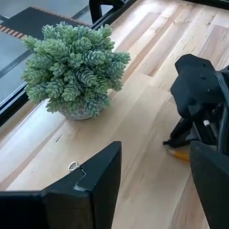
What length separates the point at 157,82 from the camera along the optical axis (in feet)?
1.32

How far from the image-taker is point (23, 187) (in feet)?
1.01

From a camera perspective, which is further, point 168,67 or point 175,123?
point 168,67

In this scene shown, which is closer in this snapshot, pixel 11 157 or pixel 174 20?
pixel 11 157

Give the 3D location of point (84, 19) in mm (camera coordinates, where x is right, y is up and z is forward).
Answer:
(-316, 1010, 2258)

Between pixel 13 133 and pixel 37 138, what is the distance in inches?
1.82

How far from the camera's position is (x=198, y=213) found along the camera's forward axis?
25.2cm

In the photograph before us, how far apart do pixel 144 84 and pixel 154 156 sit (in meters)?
0.15

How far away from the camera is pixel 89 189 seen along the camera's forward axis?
2.44 inches

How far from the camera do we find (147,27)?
1.706 ft

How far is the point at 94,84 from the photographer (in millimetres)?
279

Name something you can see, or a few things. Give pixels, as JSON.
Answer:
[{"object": "small binder clip", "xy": [74, 167]}]

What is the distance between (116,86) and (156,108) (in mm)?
86

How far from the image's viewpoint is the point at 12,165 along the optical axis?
332mm

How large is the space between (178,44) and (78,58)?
0.951 ft

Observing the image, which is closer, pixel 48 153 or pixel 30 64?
pixel 30 64

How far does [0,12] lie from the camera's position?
2564mm

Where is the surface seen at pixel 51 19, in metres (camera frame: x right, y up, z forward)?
(-0.669, 1.030, 2.327)
